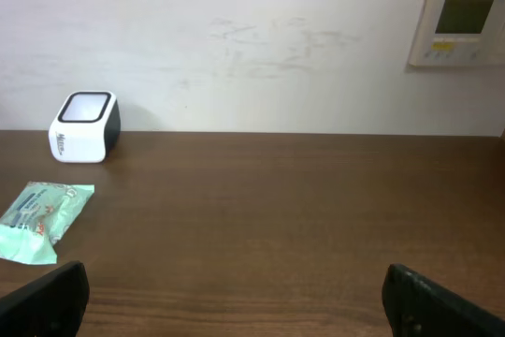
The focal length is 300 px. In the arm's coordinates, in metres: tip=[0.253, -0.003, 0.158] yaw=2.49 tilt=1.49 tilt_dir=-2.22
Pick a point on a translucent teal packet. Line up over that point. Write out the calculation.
Translucent teal packet: pixel (32, 226)
Spot straight below the gripper: below the picture
Error right in the picture ~ -0.207 m
Error up in the picture ~ 0.173 m
Picture right, in the arm's axes = (cos(yaw), sin(yaw)) = (cos(2.49), sin(2.49)) = (-0.795, 0.606)
Picture up, in the arm's axes = (-sin(yaw), cos(yaw)) = (-0.606, -0.795)
Move = error right * picture right + error up * picture up = -0.207 * (-0.795, 0.606) + 0.173 * (-0.606, -0.795) = (0.060, -0.263) m
Target = tip + move = (0.253, -0.003) + (0.060, -0.263) = (0.313, -0.266) m
Length of the move = sqrt(0.060**2 + (-0.263)**2) = 0.270 m
Lined up already (within 0.02 m)? 0.270 >= 0.02, so no
